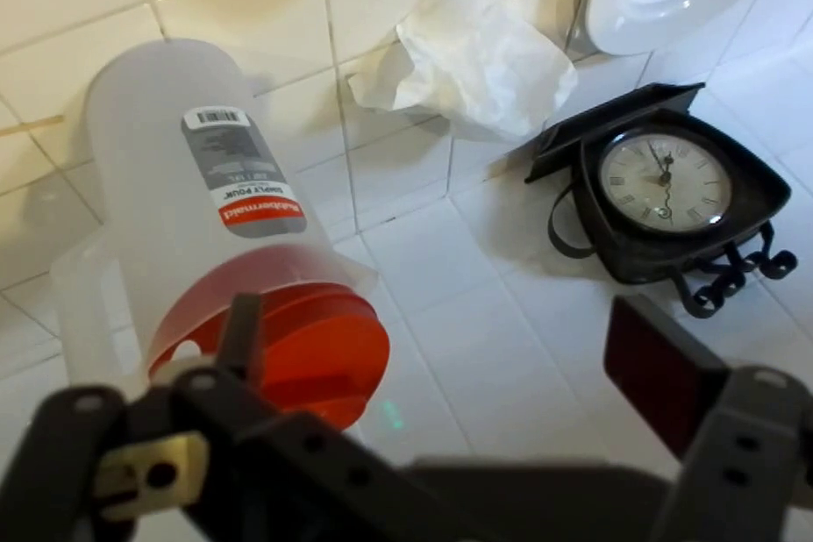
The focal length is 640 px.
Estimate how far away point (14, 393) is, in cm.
67.0
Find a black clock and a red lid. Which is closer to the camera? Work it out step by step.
Black clock: pixel (676, 194), depth ≈ 65.3 cm
Red lid: pixel (321, 327), depth ≈ 30.9 cm
Comparison: 30.9 < 65.3
Closer to the camera: red lid
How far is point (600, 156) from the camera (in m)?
0.68
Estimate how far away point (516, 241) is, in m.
0.70
